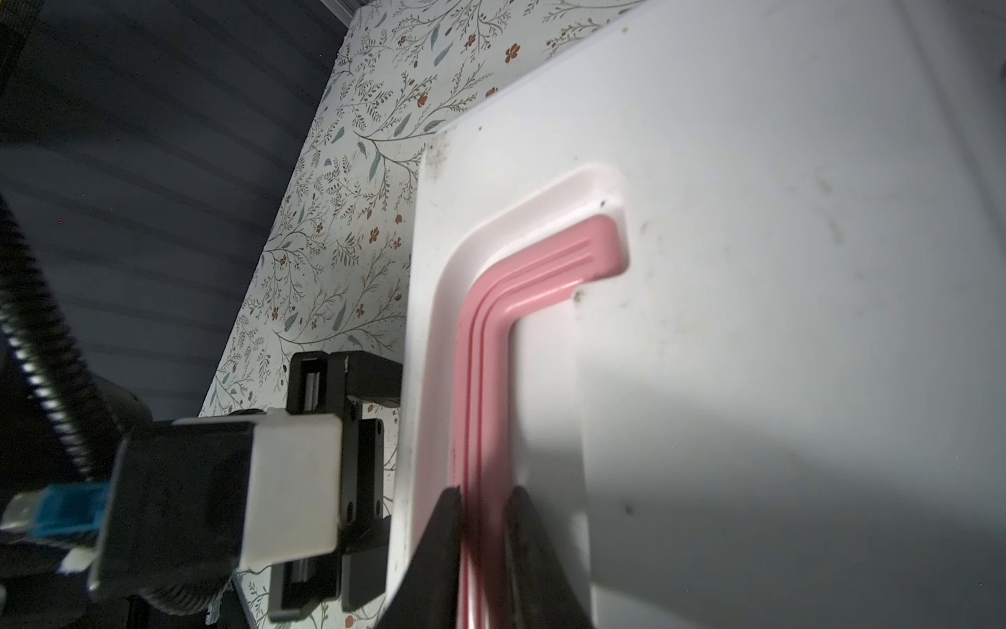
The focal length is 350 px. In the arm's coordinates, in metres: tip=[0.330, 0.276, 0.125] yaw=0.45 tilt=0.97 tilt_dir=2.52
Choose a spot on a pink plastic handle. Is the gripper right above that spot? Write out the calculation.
Pink plastic handle: pixel (539, 276)
Spot straight below the gripper: (480, 508)
Gap right in the picture ≈ 0.022 m
Gap up in the picture ≈ 0.057 m
Picture right, in the arm's axes = (cos(yaw), sin(yaw)) = (cos(0.45), sin(0.45)) = (0.900, 0.435)
Picture up, in the arm's axes = (-sin(yaw), cos(yaw)) = (-0.435, 0.900)
Move = gap right * picture right + gap up * picture up = 0.022 * (0.900, 0.435) + 0.057 * (-0.435, 0.900) = (-0.005, 0.061) m
Goal = tip + move = (0.330, 0.276) + (-0.005, 0.061) = (0.325, 0.337) m
Length of the move = sqrt((-0.005)^2 + 0.061^2) = 0.061 m
Lined up (within 0.02 m)? 0.061 >= 0.02, so no
